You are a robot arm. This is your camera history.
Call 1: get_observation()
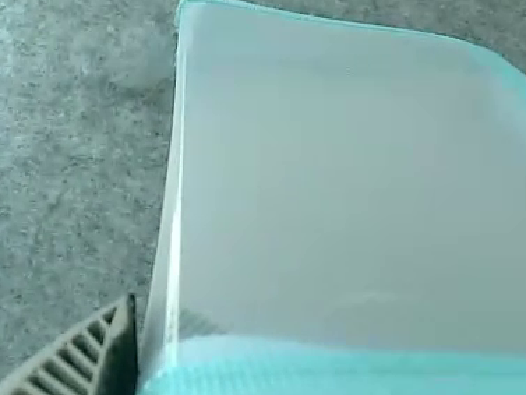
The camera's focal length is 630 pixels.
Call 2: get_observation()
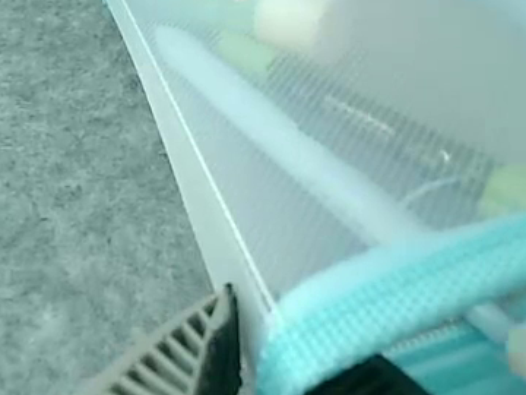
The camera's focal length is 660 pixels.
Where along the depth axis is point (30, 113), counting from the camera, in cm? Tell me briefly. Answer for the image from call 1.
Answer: Point (30, 113) is at a depth of 24.0 centimetres.
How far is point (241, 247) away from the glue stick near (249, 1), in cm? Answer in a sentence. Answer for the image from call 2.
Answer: distance from point (241, 247) to the glue stick near (249, 1) is roughly 10.7 centimetres
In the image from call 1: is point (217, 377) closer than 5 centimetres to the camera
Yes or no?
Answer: No
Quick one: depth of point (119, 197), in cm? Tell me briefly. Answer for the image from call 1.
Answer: In camera coordinates, point (119, 197) has a depth of 23.1 centimetres.
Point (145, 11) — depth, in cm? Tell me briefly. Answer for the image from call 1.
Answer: The photo places point (145, 11) at a depth of 27.6 centimetres.
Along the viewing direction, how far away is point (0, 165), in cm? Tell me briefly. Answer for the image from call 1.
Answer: The distance between the lens and point (0, 165) is 22.7 centimetres.
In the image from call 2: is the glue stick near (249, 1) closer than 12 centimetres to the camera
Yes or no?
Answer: No
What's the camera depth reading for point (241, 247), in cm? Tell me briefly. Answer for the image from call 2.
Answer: The distance between the lens and point (241, 247) is 12.4 centimetres.
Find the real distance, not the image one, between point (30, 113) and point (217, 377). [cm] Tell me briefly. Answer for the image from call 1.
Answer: The estimated distance from point (217, 377) to point (30, 113) is 17.7 centimetres.
